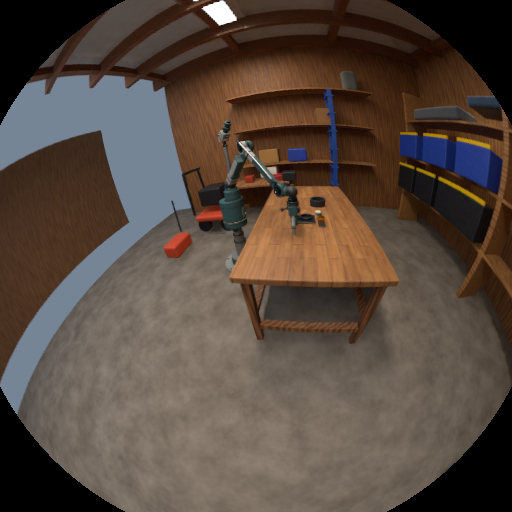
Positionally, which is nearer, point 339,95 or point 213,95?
point 339,95

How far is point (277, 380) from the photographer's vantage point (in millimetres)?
1144

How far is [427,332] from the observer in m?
1.033

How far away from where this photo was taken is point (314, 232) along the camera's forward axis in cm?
125.5

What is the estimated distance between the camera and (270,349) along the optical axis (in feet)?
4.570

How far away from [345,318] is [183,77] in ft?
19.290

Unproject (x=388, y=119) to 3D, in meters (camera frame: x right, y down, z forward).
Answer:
(2.955, -3.044, 2.167)

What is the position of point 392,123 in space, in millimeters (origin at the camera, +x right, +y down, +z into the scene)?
(3069, -2979, 2185)

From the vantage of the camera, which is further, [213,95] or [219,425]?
[213,95]

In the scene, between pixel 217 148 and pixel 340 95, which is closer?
pixel 340 95

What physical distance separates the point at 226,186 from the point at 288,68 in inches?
133.63

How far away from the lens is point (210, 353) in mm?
1418

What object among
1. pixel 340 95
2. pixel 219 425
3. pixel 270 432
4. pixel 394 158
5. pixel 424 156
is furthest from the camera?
pixel 394 158

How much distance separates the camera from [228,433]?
2.603ft

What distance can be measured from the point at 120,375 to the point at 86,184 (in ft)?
21.381

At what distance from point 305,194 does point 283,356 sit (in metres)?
1.855

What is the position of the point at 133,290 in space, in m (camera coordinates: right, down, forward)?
(-2.010, 0.566, 2.310)

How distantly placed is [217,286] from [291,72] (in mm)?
4476

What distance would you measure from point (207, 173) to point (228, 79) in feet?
8.361

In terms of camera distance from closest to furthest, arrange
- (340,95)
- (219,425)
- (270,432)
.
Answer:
(270,432) → (219,425) → (340,95)

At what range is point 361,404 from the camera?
31.45 inches

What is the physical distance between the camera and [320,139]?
2996 millimetres

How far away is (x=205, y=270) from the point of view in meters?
2.482
